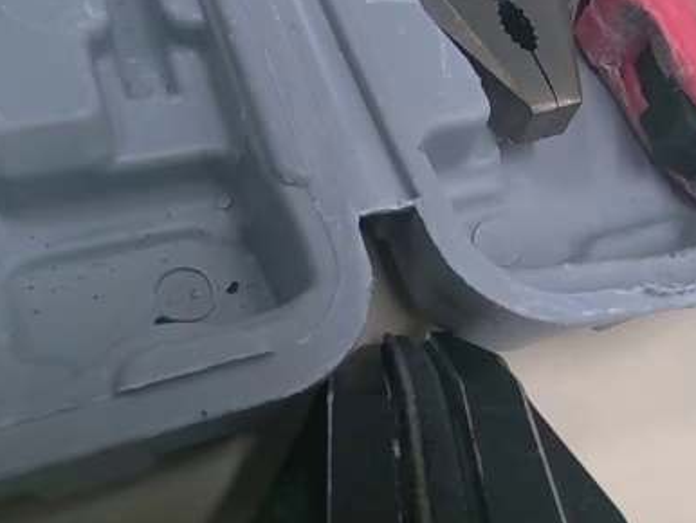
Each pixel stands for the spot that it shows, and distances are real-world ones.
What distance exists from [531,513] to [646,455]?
0.049 meters

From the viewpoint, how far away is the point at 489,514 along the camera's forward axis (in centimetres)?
6.1

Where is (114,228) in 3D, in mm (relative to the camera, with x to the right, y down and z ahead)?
(-31, -4, 95)

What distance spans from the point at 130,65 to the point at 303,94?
0.084 ft

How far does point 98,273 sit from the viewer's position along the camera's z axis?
0.304 ft

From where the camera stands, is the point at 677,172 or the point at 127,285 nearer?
the point at 127,285

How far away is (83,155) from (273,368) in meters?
0.041

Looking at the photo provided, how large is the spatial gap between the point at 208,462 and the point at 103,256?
0.030m

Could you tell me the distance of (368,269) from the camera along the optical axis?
8.1 centimetres

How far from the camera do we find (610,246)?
109 millimetres

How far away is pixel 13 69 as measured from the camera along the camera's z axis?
91 mm

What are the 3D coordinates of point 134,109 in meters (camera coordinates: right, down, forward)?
(-0.029, -0.021, 0.099)

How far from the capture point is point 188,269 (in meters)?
0.094

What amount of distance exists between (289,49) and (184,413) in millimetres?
57

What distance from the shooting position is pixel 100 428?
6.6cm

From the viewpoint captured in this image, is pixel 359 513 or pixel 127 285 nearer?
pixel 359 513

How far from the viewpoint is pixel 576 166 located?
11.5 cm

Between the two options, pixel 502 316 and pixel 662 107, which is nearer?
pixel 502 316

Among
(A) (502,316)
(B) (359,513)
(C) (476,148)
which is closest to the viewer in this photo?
(B) (359,513)

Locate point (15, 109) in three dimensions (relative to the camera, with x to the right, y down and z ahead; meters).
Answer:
(-0.041, -0.019, 0.088)

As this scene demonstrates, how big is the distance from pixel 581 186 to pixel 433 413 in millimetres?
57

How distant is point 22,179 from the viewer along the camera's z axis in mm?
91

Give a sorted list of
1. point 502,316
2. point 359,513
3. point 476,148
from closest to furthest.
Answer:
1. point 359,513
2. point 502,316
3. point 476,148
